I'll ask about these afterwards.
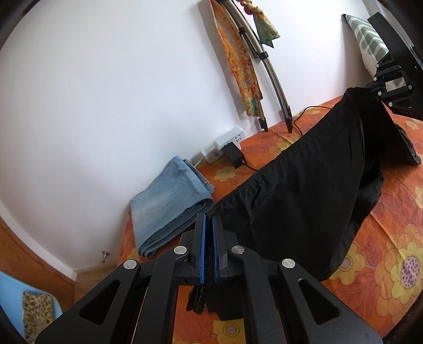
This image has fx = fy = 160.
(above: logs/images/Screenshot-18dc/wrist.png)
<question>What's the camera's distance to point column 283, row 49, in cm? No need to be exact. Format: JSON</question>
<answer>{"estimate_cm": 36}</answer>
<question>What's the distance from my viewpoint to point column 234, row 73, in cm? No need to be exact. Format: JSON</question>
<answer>{"estimate_cm": 38}</answer>
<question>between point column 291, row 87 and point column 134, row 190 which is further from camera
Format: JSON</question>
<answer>{"estimate": "point column 134, row 190"}</answer>
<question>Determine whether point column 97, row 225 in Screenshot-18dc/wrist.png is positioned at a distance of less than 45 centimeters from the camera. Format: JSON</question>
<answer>{"estimate": false}</answer>
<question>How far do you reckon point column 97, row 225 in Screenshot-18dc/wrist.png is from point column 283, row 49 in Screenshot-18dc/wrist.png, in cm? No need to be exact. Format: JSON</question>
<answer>{"estimate_cm": 103}</answer>
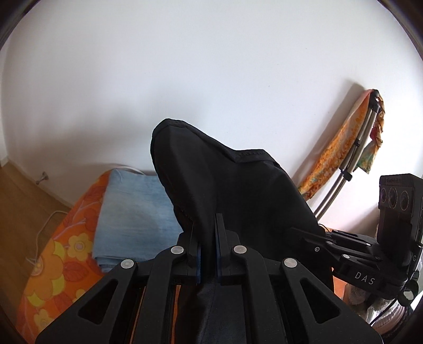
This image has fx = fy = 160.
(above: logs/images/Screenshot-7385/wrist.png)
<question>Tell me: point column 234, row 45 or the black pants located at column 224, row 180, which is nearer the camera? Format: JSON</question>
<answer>{"estimate": "black pants located at column 224, row 180"}</answer>
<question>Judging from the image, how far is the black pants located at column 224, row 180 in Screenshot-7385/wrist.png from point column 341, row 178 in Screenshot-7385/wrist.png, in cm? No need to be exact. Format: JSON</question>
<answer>{"estimate_cm": 40}</answer>
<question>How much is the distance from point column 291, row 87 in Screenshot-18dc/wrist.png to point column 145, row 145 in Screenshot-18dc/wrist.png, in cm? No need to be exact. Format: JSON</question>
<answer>{"estimate_cm": 52}</answer>
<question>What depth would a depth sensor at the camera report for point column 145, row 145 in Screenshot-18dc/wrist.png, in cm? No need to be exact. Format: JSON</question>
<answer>{"estimate_cm": 47}</answer>
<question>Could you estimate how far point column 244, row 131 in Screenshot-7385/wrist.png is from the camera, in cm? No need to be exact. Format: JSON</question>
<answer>{"estimate_cm": 36}</answer>
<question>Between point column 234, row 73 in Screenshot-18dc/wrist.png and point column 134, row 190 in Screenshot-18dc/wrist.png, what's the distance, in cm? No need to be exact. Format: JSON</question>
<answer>{"estimate_cm": 51}</answer>
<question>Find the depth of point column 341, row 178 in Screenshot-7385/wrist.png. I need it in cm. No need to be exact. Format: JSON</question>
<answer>{"estimate_cm": 34}</answer>
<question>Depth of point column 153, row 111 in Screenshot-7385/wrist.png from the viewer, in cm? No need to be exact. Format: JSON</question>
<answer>{"estimate_cm": 33}</answer>
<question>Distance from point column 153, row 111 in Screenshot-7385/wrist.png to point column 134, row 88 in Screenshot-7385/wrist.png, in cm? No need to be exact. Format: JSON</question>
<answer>{"estimate_cm": 7}</answer>
